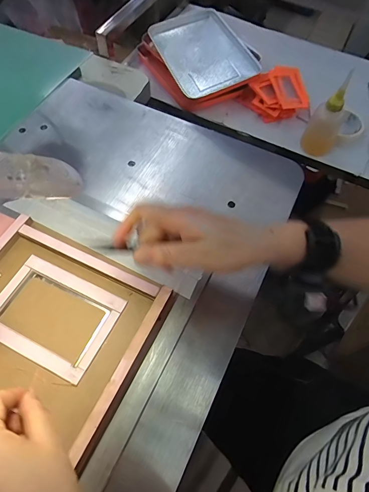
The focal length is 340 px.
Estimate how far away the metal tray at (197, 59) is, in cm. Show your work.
Endpoints: (182, 14), (226, 88)
Physical size ≈ 20.4 cm
Size in pixels = √((226 − 182)² + (88 − 14)²) = 86 px
Distance = focal length × physical size / size in pixels = 340 × 20.4 / 86 = 80.7 cm
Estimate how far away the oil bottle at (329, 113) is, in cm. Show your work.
Endpoints: (352, 70), (311, 156)
Physical size ≈ 18.4 cm
Size in pixels = √((352 − 311)² + (156 − 70)²) = 95 px
Distance = focal length × physical size / size in pixels = 340 × 18.4 / 95 = 65.9 cm
